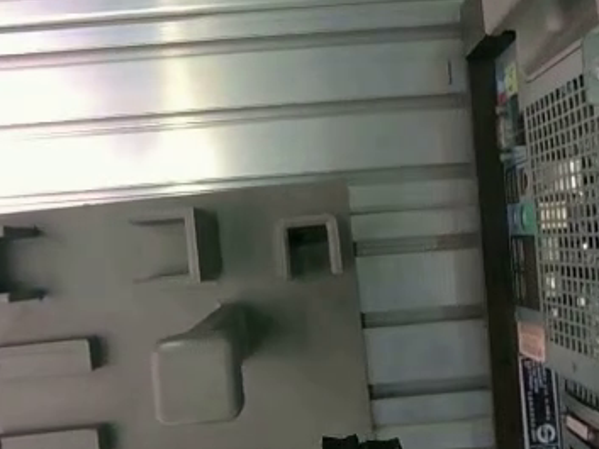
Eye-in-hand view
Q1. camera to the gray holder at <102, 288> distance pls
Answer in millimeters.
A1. 366 millimeters

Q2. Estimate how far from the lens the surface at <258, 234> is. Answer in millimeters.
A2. 366 millimeters

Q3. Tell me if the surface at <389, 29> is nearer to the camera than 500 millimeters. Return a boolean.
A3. True

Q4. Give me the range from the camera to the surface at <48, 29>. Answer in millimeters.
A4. 377 millimeters

